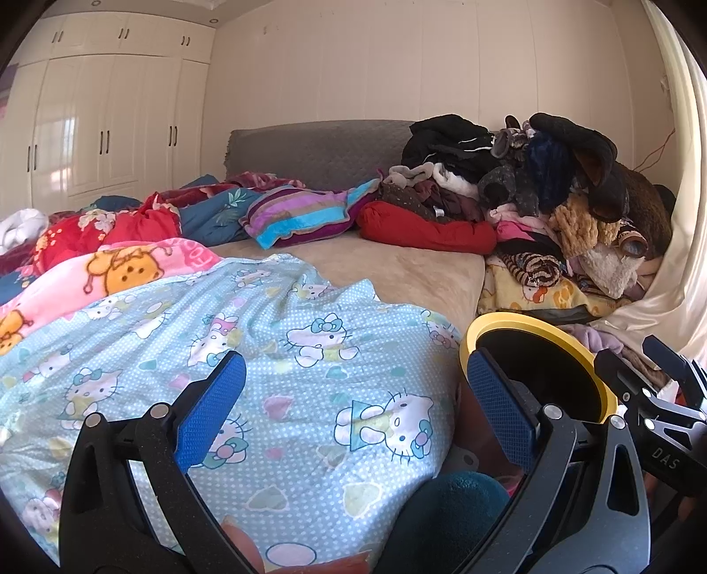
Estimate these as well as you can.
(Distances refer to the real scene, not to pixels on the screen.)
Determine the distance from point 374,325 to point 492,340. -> 7.6 inches.
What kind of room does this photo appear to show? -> a bedroom
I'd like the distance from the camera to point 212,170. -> 97.0 inches.
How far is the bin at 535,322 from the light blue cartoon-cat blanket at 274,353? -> 16.8 inches.
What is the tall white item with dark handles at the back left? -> a wardrobe
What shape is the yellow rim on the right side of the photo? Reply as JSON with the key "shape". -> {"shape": "round"}
